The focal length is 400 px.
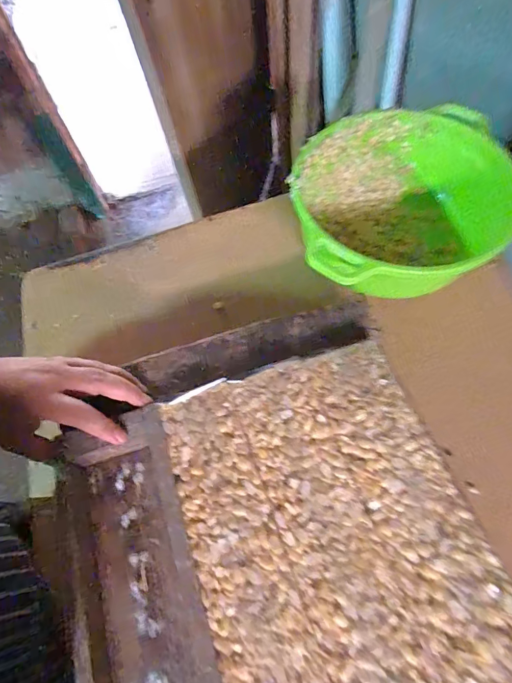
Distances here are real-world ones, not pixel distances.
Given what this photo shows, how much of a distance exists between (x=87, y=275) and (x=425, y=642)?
0.46 metres

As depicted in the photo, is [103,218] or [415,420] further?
[103,218]

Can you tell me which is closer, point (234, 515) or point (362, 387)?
point (234, 515)

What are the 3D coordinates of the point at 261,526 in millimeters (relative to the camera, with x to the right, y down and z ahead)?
(3, 129, 286)

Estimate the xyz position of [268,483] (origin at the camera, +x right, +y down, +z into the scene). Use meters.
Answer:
(0.008, 0.104, 0.302)

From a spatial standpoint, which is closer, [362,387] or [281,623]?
[281,623]

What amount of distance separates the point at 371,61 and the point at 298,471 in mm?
964

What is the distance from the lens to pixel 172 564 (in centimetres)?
30.8

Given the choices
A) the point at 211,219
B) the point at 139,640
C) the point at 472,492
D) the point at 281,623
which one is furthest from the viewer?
the point at 211,219

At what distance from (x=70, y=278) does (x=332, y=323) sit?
0.32 meters

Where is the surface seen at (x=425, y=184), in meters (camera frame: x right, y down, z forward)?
(0.200, -0.189, 0.488)

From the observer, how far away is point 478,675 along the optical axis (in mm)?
254

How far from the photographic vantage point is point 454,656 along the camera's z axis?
25.9 cm

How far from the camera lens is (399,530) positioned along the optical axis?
0.935 ft

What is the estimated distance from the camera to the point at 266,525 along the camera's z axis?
28.9cm

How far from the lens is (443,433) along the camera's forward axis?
38.6cm

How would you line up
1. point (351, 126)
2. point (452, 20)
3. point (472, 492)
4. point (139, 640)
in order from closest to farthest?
point (139, 640), point (472, 492), point (351, 126), point (452, 20)

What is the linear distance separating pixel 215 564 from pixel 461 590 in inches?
6.17

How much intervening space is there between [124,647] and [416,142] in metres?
0.55

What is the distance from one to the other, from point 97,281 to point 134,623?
0.35m

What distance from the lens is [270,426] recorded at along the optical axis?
315mm

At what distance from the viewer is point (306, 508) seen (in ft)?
0.96

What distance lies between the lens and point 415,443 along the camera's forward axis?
1.009 feet
